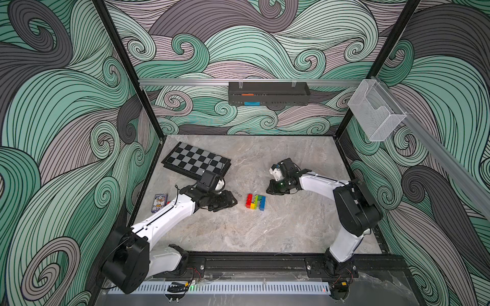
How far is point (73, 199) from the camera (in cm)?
61.9
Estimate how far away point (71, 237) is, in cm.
61.1
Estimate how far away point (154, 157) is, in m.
1.185
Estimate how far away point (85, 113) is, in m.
0.670
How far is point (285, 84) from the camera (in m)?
0.964
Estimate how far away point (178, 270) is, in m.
0.642
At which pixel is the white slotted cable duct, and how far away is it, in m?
(143, 287), 0.708 m
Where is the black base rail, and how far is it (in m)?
(205, 266), 0.752 m
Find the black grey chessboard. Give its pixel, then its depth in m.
(189, 160), 1.064 m
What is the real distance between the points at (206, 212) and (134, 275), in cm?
50.6
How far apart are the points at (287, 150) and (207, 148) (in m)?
0.505
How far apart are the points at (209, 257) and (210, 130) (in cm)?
74.8
